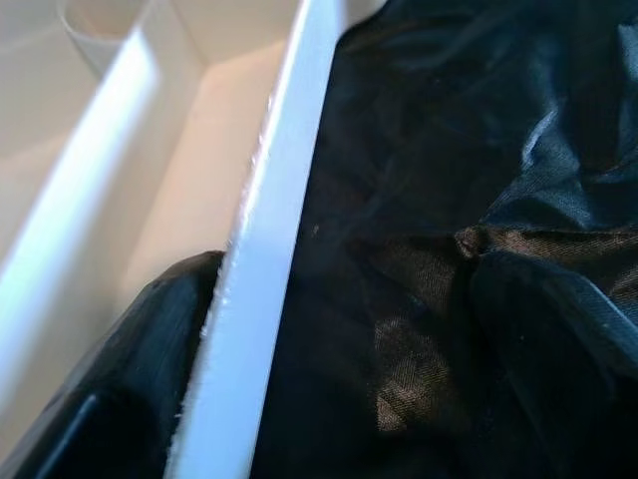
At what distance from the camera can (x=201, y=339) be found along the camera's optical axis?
0.225 ft

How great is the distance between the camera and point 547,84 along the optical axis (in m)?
0.124

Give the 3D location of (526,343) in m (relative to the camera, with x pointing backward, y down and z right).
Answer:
(-0.077, 0.020, 0.039)

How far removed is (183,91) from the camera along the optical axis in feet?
0.556

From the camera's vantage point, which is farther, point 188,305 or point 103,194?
point 103,194

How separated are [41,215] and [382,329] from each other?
0.090 metres

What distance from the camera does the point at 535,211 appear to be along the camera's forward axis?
104 mm

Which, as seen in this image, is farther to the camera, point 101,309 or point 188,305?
point 101,309

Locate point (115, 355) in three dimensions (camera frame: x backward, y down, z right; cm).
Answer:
(-6.0, 1.7, -3.0)

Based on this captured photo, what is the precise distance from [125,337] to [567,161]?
0.114 metres

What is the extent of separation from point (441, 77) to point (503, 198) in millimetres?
54

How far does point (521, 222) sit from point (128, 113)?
0.419 ft

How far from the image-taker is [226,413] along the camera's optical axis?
0.243ft

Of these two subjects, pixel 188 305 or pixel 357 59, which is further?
pixel 357 59

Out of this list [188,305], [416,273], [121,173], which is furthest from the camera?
[121,173]

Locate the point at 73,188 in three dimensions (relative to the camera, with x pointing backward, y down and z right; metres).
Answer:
(-0.114, -0.014, -0.069)

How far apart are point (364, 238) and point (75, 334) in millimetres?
81

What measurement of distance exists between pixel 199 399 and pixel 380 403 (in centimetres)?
4.3

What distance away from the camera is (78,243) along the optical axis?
0.114 meters

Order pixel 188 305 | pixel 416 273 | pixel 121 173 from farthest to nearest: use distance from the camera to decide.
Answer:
pixel 121 173 → pixel 416 273 → pixel 188 305

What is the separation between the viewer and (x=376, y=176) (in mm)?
124

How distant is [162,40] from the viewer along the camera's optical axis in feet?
0.518

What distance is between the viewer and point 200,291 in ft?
0.244
